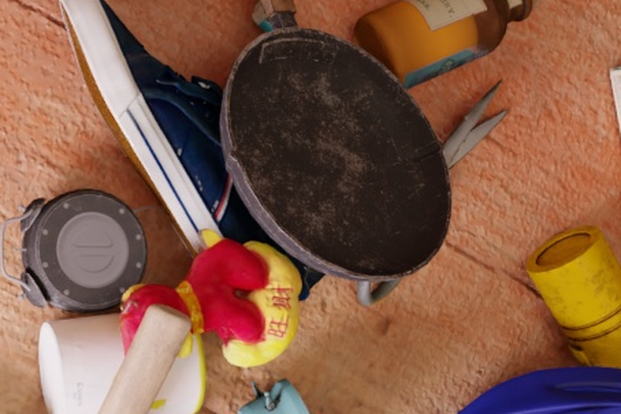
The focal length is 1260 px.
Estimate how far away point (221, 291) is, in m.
0.844
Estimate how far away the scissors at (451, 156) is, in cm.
102.8
